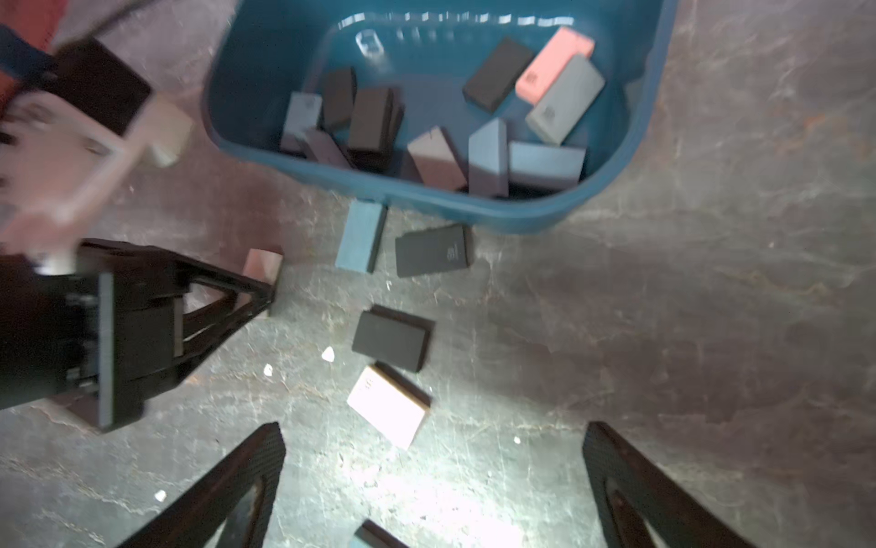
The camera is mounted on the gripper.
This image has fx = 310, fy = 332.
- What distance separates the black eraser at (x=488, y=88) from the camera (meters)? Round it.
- about 0.20 meters
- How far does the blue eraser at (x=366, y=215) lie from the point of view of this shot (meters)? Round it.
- about 0.21 meters
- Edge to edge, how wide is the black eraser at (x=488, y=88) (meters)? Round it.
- about 0.03 meters
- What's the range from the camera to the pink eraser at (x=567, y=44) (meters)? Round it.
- about 0.19 meters
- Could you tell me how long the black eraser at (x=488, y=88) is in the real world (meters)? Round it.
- about 0.05 meters
